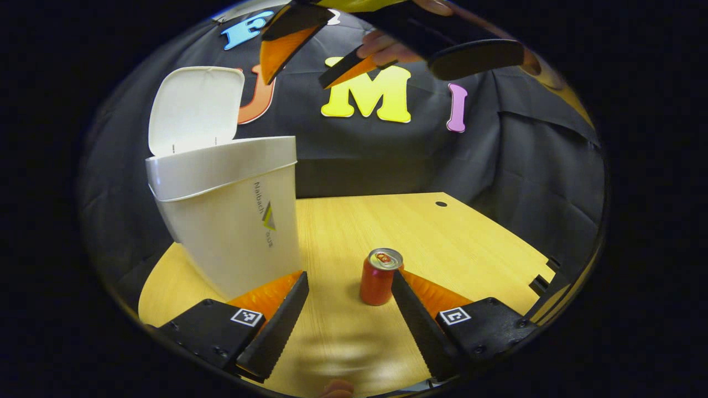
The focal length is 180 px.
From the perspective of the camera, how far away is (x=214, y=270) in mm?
144

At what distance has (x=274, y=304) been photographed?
85 millimetres

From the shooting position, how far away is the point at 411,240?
1.450ft

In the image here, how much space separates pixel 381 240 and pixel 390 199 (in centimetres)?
29.8

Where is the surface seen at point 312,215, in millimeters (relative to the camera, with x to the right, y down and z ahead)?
(-129, 42, 560)

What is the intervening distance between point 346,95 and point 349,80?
0.225 feet

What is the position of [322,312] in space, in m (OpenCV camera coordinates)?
(-0.050, 0.204, 0.240)

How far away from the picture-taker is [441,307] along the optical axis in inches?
3.08

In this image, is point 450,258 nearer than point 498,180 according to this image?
Yes

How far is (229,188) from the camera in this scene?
0.14 m

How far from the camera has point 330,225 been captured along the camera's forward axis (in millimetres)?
512

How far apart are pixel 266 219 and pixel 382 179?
0.57 metres

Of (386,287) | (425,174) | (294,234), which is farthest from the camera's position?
(425,174)

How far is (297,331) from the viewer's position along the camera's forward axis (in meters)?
0.19

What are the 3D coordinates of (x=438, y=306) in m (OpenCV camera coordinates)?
(0.052, 0.070, 0.080)

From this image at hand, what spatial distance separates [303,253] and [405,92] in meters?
0.71

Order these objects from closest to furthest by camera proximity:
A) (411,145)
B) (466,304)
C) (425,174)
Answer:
1. (466,304)
2. (411,145)
3. (425,174)

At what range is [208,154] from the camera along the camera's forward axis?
0.362 ft

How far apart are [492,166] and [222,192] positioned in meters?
1.10

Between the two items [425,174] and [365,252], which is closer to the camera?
[365,252]

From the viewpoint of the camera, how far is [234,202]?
152 millimetres

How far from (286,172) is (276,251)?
0.422ft

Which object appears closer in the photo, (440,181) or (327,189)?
(327,189)
